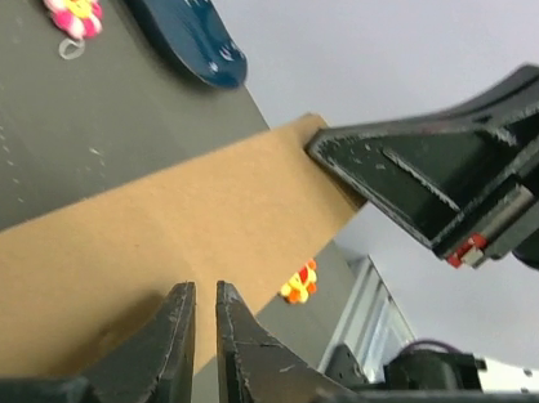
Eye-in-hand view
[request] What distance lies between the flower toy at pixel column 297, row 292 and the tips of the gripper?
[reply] I'd put it at 16.6 inches.
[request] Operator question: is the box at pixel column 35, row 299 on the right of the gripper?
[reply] no
